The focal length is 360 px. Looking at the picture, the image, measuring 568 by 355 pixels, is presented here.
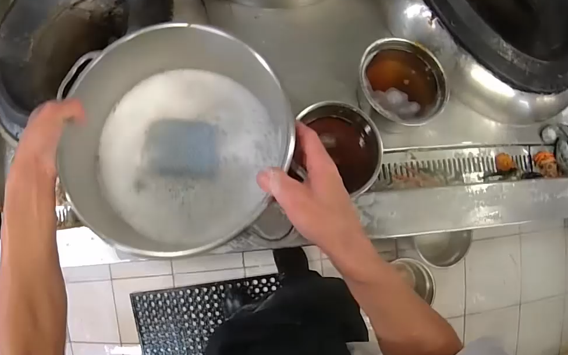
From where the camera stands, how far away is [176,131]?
0.46 m

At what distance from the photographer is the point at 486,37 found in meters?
0.55

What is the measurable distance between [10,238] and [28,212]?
0.03 metres

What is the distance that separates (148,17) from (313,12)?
347mm

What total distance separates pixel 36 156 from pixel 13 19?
0.60 metres

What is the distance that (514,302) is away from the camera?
4.208 ft

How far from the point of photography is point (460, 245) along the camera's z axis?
117.6 centimetres

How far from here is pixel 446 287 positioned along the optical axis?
53.16 inches

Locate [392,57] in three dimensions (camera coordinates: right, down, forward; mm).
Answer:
(218, -236, 655)

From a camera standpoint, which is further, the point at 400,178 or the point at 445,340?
the point at 400,178

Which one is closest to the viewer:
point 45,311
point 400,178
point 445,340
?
point 45,311

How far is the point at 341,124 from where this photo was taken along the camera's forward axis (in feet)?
2.11

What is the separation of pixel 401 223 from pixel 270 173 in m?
0.34

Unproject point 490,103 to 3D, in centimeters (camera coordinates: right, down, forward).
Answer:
(41.5, -16.1, 62.4)

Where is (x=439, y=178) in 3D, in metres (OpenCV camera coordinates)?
(0.308, -0.008, 0.663)

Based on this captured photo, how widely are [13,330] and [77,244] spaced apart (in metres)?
0.42

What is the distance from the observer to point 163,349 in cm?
136.4

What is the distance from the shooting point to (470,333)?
134.3 cm

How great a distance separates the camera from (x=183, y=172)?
1.520 ft

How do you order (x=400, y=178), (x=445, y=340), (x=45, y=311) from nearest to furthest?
(x=45, y=311), (x=445, y=340), (x=400, y=178)

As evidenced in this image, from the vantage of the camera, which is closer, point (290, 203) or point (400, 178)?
point (290, 203)

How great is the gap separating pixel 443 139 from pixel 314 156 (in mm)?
447
